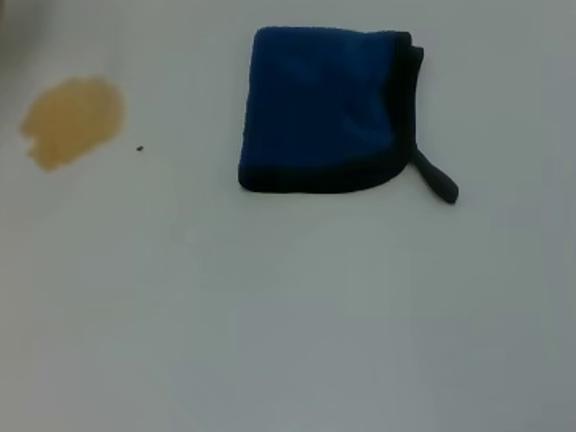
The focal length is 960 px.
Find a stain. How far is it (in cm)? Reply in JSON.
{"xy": [75, 116], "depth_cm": 61.0}
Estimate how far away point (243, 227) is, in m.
0.56
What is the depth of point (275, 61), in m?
0.62
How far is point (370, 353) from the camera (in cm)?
51.7
